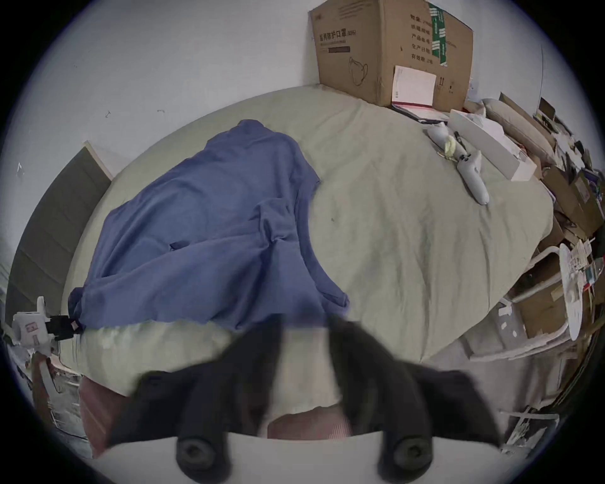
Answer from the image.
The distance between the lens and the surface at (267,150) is 291 mm.
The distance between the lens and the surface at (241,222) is 219 mm.
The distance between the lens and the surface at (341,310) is 153 mm.
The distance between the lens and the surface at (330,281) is 168 mm.
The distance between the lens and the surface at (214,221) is 231 mm.
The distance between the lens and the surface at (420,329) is 132 mm.
